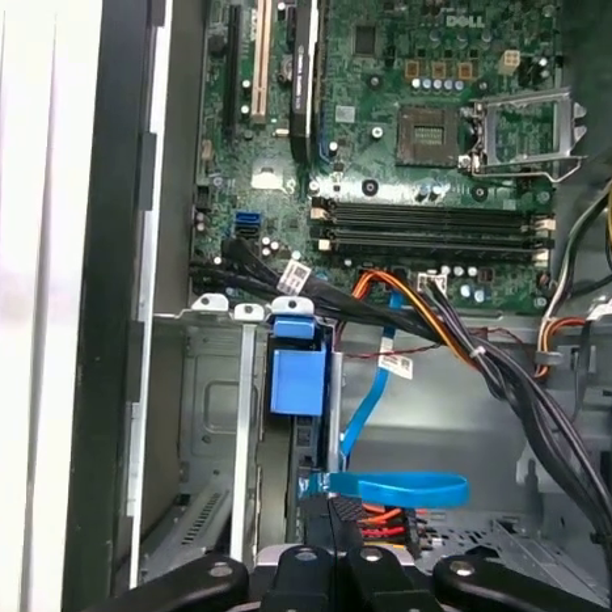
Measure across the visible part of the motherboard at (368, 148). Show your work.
Physical span ≈ 22.0 cm
Opposite edges: (199, 140), (528, 156)
Apparent span = √((528 − 199)² + (156 − 140)²) = 329 px
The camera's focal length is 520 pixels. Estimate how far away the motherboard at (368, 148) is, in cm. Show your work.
Depth = focal length × physical span ÷ apparent span = 520 × 22.0 ÷ 329 = 34.8 cm
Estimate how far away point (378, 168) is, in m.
0.357
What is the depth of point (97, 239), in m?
0.200
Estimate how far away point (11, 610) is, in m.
0.371
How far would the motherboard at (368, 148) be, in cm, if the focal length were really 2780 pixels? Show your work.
Depth = focal length × physical span ÷ apparent span = 2780 × 22.0 ÷ 329 = 185.9 cm
